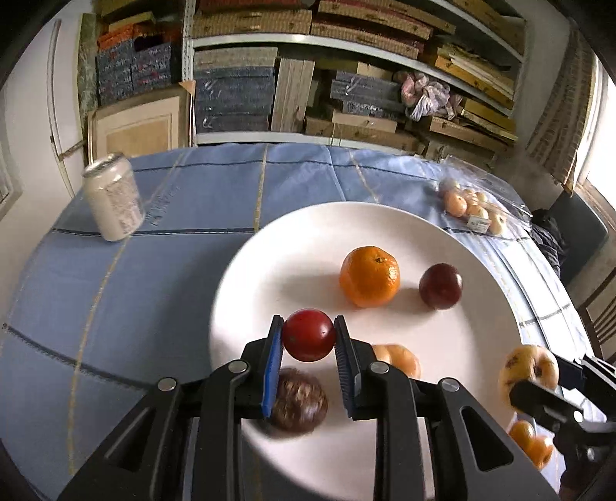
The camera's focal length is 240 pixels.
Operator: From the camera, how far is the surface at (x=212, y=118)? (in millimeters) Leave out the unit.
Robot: 920
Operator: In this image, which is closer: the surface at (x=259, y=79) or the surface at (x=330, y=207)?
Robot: surface at (x=330, y=207)
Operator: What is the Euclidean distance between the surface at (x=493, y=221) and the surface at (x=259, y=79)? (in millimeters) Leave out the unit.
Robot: 1073
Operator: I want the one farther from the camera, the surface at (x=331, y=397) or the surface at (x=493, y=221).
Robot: surface at (x=493, y=221)
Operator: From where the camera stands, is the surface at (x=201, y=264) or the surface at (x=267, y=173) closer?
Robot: surface at (x=201, y=264)
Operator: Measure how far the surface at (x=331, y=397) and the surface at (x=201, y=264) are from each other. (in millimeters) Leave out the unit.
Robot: 155
